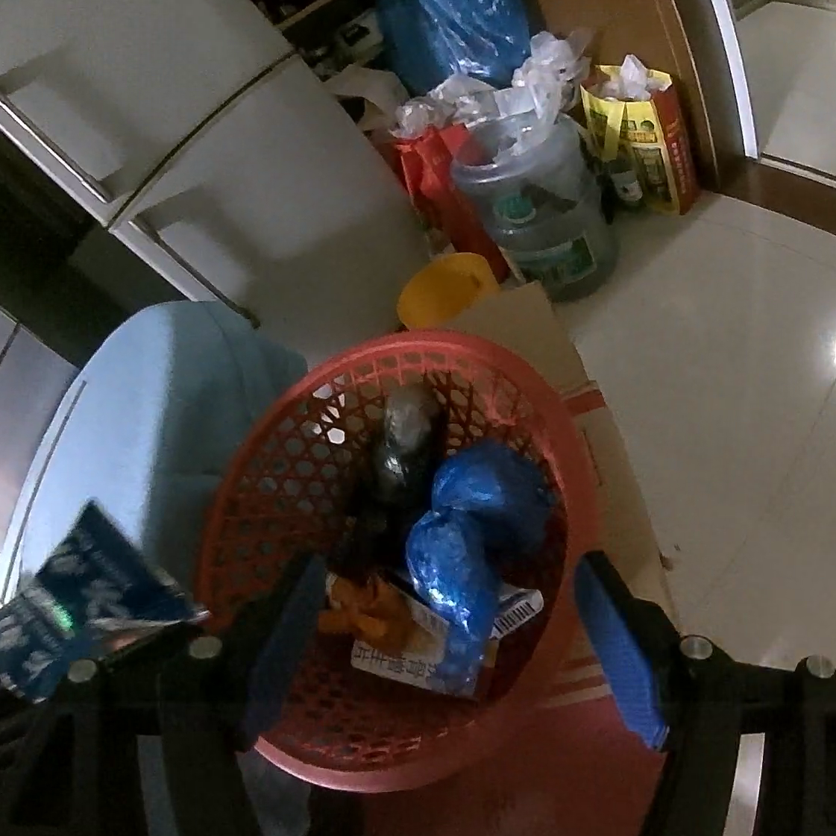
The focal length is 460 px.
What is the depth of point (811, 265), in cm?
67.4
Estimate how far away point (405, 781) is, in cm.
13.8
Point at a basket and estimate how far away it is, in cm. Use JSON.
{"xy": [352, 731], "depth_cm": 20.0}
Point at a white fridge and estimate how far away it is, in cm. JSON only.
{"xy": [198, 78], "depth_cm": 56.2}
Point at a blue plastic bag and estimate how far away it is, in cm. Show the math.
Position in the image: (451, 573)
Edge pixels: (429, 606), (499, 588)
Apparent size = √((499 − 429)² + (606 − 588)²) = 72 px
Real size ≈ 3.4 cm
Depth = focal length × real size / apparent size = 460 × 3.4 / 72 = 21.7 cm
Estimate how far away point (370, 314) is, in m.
1.050
